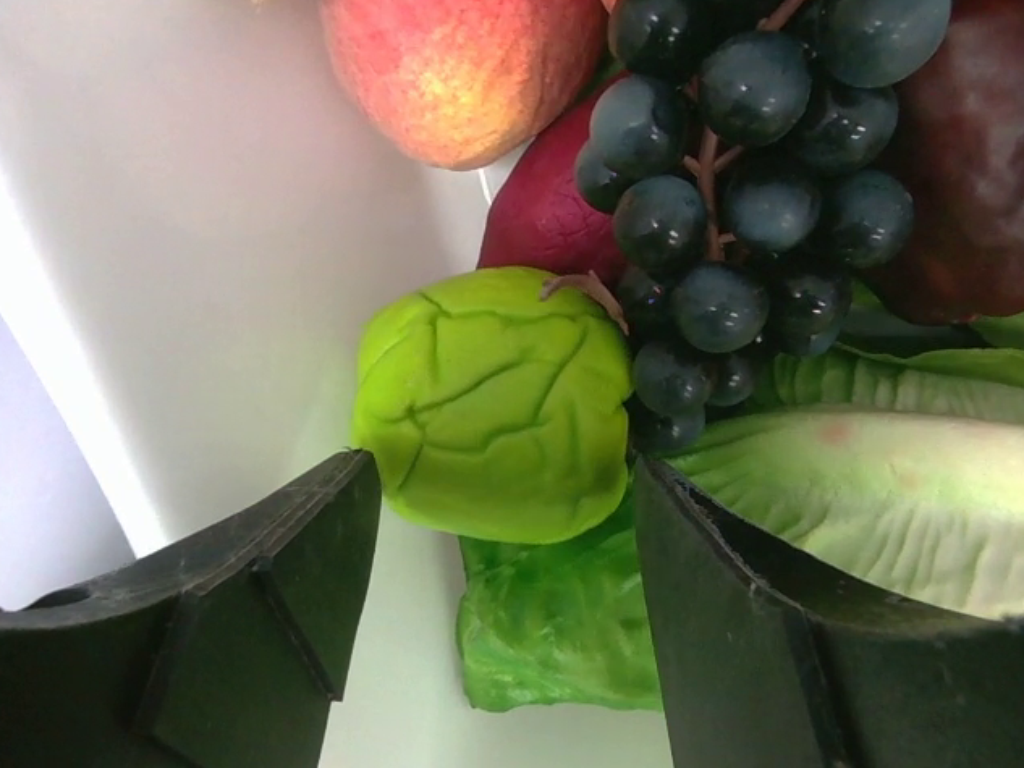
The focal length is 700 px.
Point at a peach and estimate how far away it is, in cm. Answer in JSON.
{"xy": [466, 65], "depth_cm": 15.6}
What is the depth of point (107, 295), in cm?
12.3
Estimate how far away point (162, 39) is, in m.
0.141
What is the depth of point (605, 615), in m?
0.160
